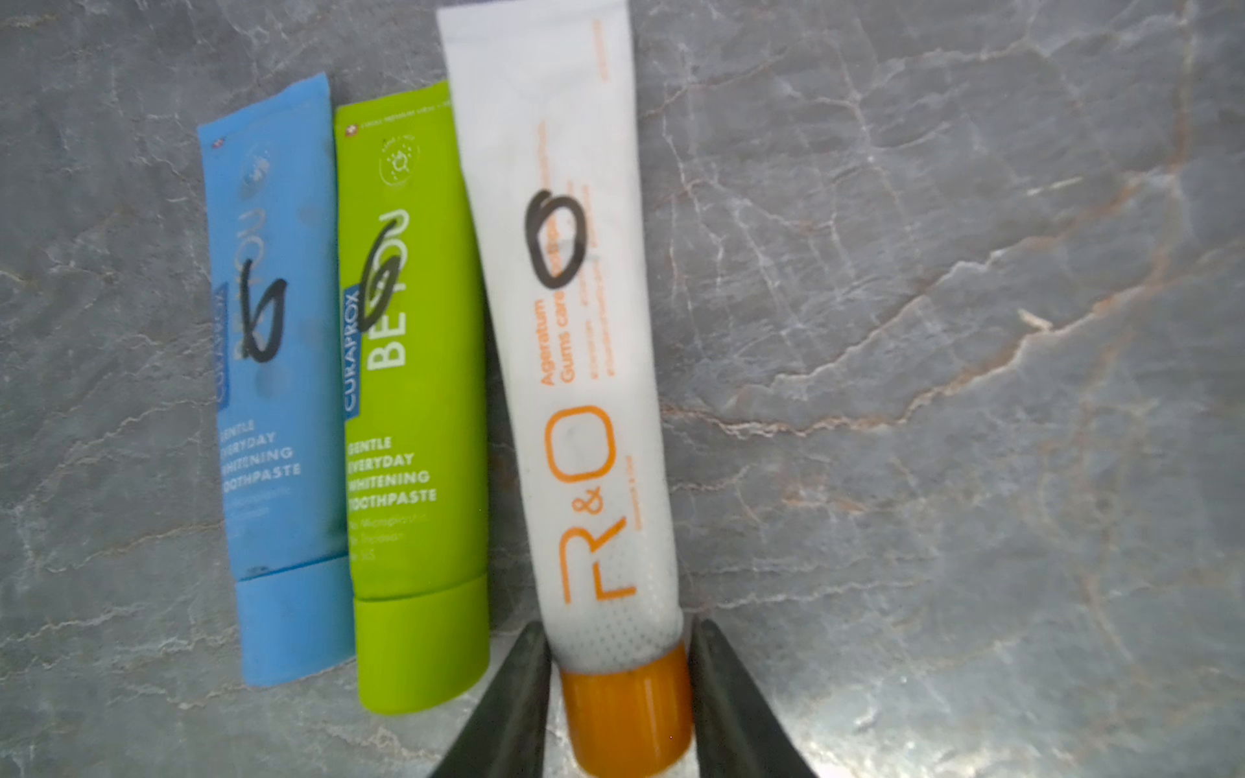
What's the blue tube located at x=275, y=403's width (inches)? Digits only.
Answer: 1.3
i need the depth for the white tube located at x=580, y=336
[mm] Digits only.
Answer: 88
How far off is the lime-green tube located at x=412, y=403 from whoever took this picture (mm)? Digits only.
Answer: 100
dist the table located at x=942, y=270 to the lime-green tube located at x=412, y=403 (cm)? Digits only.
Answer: 13.1
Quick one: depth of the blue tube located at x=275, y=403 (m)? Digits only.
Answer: 0.106
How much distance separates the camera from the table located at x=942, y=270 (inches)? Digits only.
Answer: 4.2
